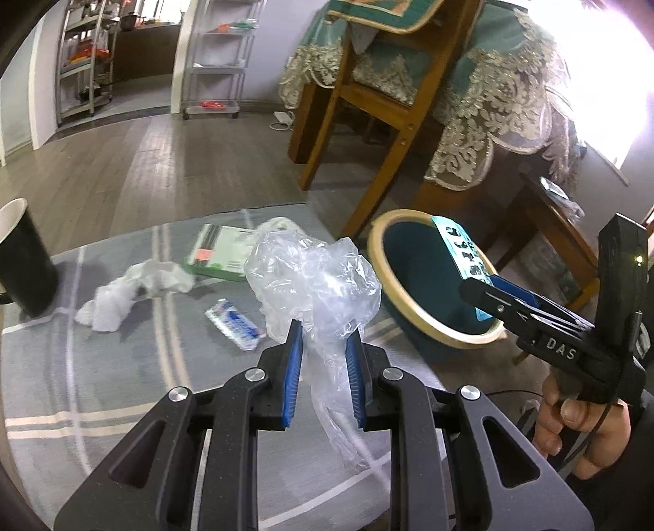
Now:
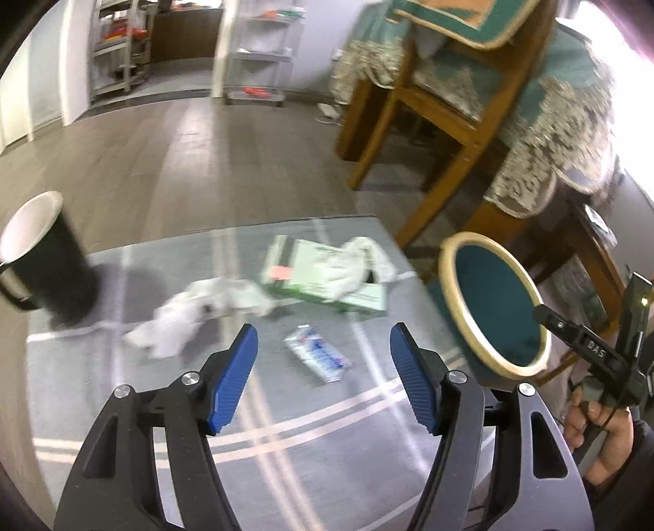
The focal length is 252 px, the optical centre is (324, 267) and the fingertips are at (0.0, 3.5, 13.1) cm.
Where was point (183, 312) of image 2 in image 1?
[118, 291]
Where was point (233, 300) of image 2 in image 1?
[162, 281]
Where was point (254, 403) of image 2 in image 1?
[177, 372]
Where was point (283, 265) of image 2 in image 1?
[206, 248]
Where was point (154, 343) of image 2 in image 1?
[94, 317]
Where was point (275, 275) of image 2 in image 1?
[197, 256]
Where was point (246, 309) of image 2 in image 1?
[173, 289]
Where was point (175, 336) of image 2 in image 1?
[112, 312]
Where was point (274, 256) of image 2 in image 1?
[199, 241]
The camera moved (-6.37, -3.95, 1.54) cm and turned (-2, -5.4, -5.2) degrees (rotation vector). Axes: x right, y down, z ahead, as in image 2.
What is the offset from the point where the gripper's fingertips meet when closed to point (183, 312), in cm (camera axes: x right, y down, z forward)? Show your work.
Match in image 1: (118, 291)
Lens distortion: too large to triangulate
Depth by eye ≈ 18.8 cm
Right of the camera ≈ -11.9 cm
Down from the camera ≈ 3.8 cm
Offset = (right, down, depth) - fingertips = (-11.9, 3.8, 18.8) - (0.0, 3.5, 13.1) = (-11.9, 0.3, 5.7) cm
Between the fingers? no
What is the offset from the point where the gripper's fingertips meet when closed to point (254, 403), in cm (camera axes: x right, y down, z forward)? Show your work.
Match in image 1: (177, 372)
Lens distortion: large, but it has little effect on this depth
Corrected for the turn = (177, 372) rotated by (2, 5.4, 5.2) degrees = (201, 345)
Parallax in y = 345 - 403 = -58 px
Pixels from centre = 345 - 267 = 78 px
Depth = (focal length * move down - pixels from centre * move ahead) / parallax = (252 * (-3.95) - 78 * 1.54) / (-58) = (-995.4 - 120.12) / (-58) = -1115.52 / (-58) = 19.2 cm
Right of the camera ≈ -6.1 cm
Down from the camera ≈ 11.9 cm
Offset = (right, down, depth) - fingertips = (-6.1, 11.9, 19.2) - (0.0, 3.5, 13.1) = (-6.1, 8.4, 6.1) cm
Between the fingers? no
